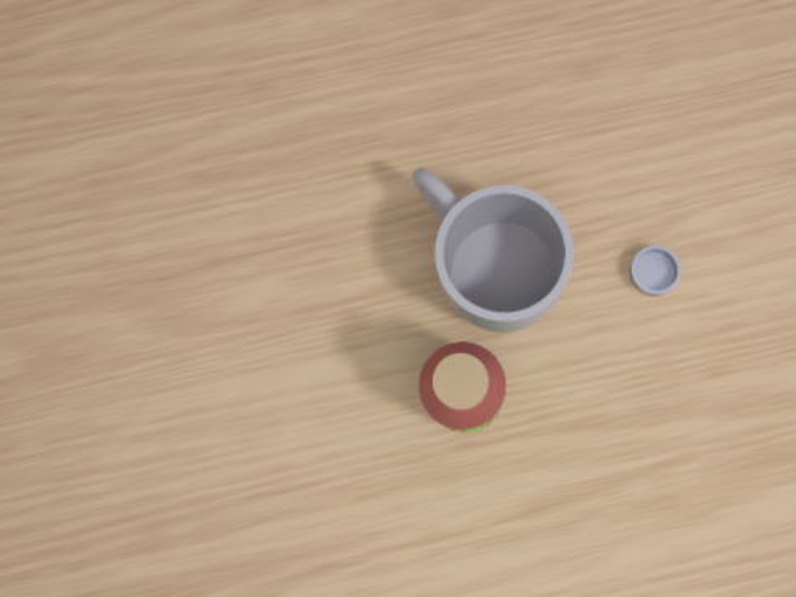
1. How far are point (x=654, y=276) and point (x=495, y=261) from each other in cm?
10.5
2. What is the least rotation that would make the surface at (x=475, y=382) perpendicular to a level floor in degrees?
90
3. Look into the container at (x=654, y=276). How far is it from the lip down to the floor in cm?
1.0
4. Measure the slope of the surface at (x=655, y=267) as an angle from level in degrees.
0
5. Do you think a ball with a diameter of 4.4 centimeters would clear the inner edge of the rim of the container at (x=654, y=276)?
No
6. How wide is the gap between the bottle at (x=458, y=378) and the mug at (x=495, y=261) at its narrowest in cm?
1.6
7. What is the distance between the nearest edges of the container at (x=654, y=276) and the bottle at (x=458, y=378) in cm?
10.5
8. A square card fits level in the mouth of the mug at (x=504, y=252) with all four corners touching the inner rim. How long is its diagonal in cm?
7.1
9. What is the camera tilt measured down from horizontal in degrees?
79
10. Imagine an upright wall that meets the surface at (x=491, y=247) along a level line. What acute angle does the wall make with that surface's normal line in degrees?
0
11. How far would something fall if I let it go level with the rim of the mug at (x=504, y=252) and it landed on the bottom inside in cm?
6.4
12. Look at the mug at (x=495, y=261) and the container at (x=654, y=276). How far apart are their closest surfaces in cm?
4.3
